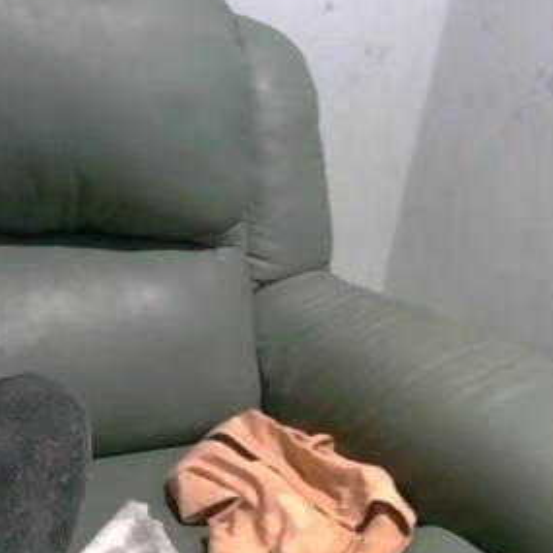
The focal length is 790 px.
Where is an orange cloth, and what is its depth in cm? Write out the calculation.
Location: (307, 522)
Edge pixels: (210, 542), (383, 470)
Apparent size = √((383 − 210)² + (542 − 470)²) = 187 px
Actual size ≈ 19.2 cm
Distance = focal length × actual size ÷ apparent size = 790 × 19.2 ÷ 187 = 81.1 cm
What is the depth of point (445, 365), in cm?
87.4
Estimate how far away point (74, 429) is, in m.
0.097
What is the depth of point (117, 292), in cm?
87.8
